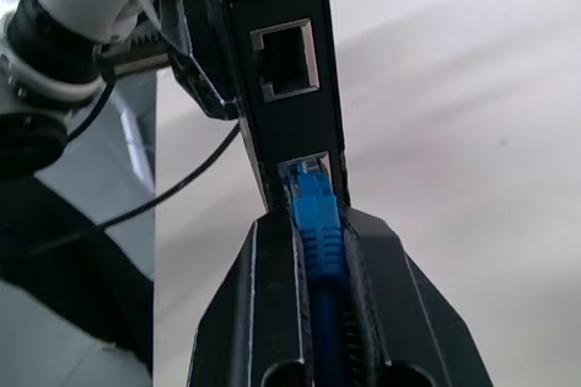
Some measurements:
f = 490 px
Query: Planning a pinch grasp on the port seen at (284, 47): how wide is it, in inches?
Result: 0.5
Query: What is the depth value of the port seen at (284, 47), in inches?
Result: 4.1
